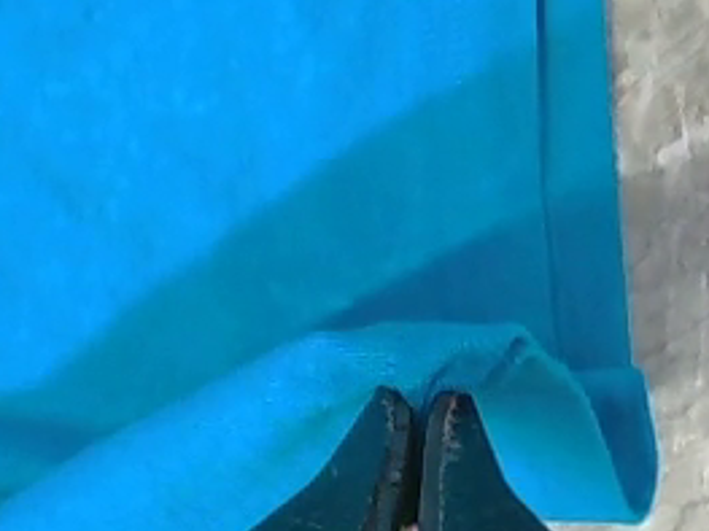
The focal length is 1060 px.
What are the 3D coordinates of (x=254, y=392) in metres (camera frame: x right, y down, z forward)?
(-0.017, 0.022, 0.183)

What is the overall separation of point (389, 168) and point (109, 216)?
57 mm

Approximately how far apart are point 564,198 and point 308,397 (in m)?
0.062

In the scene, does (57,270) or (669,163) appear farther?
(57,270)

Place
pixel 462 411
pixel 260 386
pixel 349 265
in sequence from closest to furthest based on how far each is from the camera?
pixel 462 411 < pixel 260 386 < pixel 349 265

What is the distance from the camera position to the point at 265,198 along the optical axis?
0.208m

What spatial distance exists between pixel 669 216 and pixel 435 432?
9.2 cm

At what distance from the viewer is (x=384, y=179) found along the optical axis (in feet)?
0.665

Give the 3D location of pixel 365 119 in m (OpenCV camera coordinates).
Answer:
(0.002, -0.027, 0.201)

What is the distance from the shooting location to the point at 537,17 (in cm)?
19.0

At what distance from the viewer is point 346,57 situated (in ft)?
0.650

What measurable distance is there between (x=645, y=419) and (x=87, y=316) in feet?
0.375

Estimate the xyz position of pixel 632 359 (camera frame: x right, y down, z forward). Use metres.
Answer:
(0.054, 0.018, 0.203)

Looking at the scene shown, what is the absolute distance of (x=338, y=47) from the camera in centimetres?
19.8

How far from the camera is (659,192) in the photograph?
0.195m

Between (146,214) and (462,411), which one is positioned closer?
(462,411)

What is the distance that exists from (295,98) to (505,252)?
49 mm

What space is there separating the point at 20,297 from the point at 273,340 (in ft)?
0.175

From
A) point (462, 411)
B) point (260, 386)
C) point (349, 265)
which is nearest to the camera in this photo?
point (462, 411)

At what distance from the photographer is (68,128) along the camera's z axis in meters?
0.213

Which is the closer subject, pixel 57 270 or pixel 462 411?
pixel 462 411

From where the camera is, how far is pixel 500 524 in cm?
9.4

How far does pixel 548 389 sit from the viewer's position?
18.3cm
